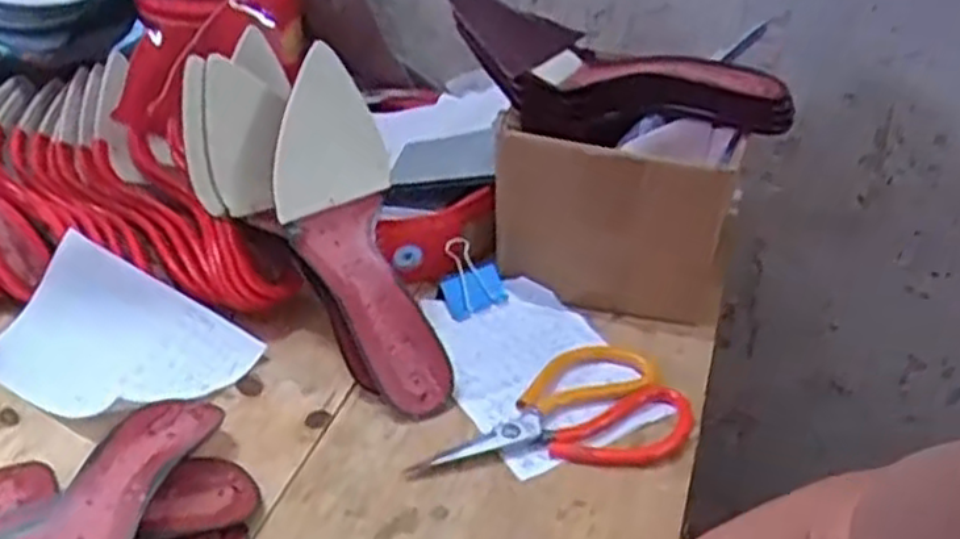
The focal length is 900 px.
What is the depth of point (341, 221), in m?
0.605
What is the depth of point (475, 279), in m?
0.700
